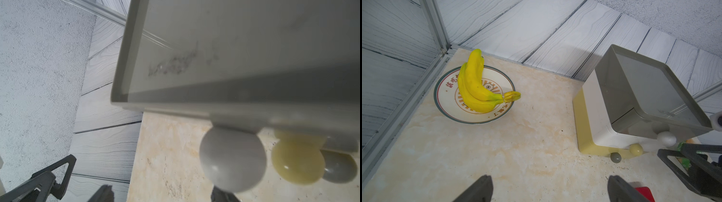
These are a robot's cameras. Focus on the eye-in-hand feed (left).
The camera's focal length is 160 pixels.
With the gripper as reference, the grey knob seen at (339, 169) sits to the right.
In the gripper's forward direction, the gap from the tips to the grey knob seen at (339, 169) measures 0.034 m.
